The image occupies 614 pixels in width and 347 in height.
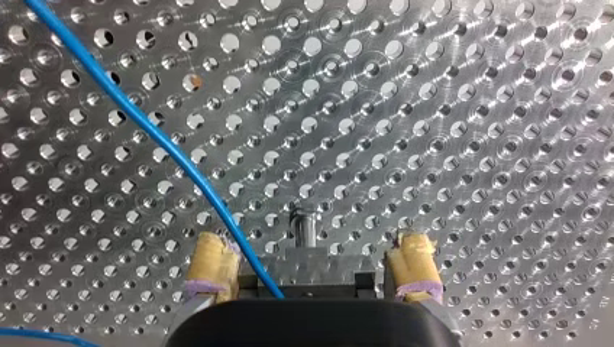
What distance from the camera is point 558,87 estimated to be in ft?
0.73

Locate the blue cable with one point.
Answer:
(155, 133)

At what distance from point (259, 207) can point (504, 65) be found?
0.491 ft

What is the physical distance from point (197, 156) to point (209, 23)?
0.07 metres

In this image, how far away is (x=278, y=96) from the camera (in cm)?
22.2

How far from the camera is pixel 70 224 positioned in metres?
0.26

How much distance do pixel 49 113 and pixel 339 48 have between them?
151 millimetres

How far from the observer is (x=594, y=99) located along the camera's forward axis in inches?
8.95

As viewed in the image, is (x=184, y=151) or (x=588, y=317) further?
(x=588, y=317)

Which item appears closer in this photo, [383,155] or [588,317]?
[383,155]

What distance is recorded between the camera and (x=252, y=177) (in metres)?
0.24

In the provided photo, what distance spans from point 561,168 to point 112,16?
0.25 meters

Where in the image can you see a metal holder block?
(319, 265)

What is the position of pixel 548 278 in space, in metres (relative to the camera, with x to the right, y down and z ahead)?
(0.155, 0.060, 0.283)

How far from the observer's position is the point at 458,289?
0.933ft

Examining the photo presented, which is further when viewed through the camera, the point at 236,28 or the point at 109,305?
the point at 109,305

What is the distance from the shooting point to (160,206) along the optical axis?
25.1 cm

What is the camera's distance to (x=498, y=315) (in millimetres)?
296

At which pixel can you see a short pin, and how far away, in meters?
(304, 220), 0.247 meters

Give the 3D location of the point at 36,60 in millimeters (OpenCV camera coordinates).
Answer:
(-132, -61, 212)
